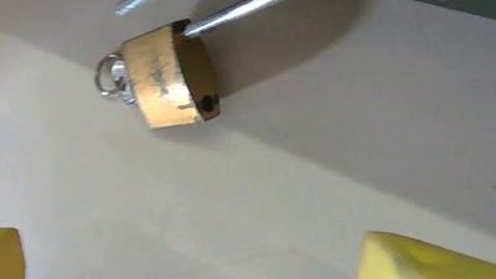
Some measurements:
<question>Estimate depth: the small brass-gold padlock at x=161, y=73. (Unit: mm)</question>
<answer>141 mm</answer>
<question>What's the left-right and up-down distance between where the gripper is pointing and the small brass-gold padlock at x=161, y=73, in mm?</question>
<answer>left by 9 mm; up by 11 mm</answer>
